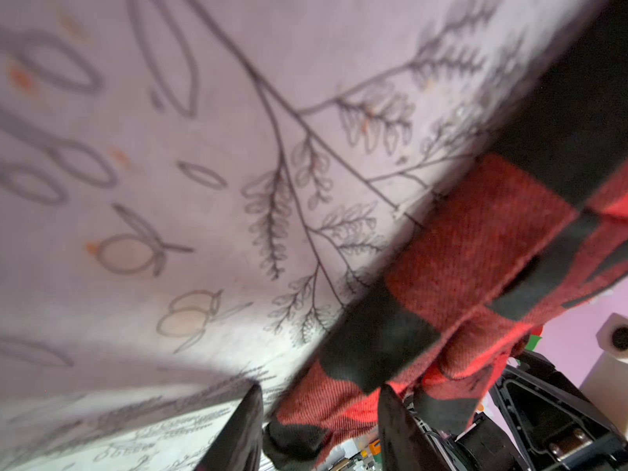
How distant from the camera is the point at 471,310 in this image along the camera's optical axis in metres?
0.07

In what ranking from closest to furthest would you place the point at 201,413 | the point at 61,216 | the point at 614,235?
1. the point at 61,216
2. the point at 614,235
3. the point at 201,413

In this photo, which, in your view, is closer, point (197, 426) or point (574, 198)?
point (574, 198)

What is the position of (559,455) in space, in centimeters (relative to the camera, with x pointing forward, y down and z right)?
(18.3, 15.2, 18.2)

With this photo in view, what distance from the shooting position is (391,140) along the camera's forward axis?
4.7 cm

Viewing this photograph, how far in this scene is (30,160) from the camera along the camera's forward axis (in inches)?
1.10

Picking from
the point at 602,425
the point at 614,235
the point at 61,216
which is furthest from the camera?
the point at 602,425

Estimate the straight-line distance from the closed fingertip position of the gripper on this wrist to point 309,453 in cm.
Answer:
3.4

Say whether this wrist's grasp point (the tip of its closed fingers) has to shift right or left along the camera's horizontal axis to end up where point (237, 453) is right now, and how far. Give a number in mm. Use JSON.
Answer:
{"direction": "left", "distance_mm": 21}

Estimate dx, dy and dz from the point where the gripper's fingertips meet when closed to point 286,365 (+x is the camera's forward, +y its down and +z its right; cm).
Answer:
(0.1, -1.0, -1.2)

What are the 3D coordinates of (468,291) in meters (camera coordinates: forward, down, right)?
(0.067, 0.014, 0.040)

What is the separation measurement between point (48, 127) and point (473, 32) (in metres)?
0.06

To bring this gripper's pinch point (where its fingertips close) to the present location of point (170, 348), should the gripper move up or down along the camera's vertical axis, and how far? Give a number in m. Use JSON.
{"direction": "up", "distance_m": 0.032}

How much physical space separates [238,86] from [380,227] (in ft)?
0.14

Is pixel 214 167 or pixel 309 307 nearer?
pixel 214 167

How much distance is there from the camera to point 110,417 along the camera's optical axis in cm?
6.3

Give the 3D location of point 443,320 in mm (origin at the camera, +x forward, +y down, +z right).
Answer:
(72, 22, 36)

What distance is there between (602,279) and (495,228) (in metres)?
0.05

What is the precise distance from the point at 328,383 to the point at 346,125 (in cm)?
8.0

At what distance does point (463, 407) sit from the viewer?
11.4 cm

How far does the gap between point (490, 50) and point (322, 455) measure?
0.446 ft

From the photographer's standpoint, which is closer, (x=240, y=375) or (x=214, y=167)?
(x=214, y=167)

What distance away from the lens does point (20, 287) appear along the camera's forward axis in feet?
0.11

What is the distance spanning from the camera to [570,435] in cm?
18.9

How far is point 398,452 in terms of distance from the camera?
65 millimetres

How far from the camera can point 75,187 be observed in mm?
31

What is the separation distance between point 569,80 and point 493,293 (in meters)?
0.04
